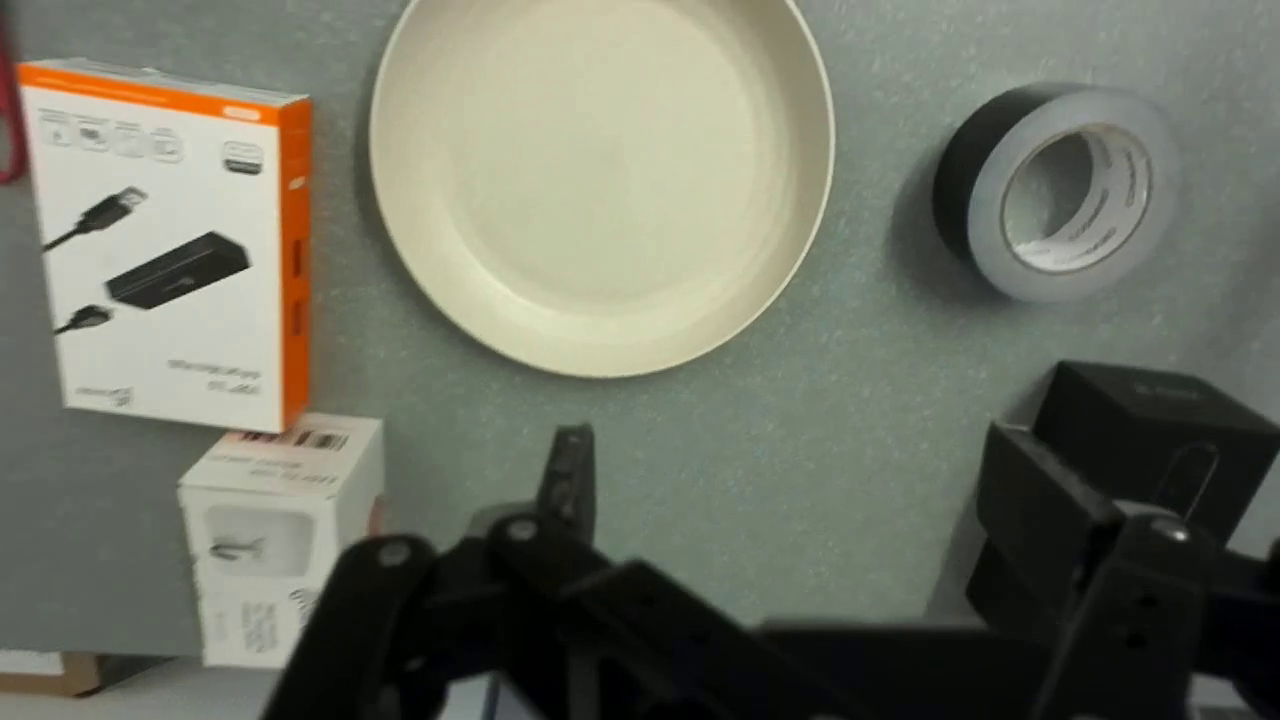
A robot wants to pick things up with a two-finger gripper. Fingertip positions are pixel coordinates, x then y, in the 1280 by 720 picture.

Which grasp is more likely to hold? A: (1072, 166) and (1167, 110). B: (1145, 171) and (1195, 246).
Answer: A

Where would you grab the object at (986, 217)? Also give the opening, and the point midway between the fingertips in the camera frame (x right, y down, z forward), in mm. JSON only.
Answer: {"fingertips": [[977, 295], [1017, 228]], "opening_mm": 45, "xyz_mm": [215, -61, 447]}

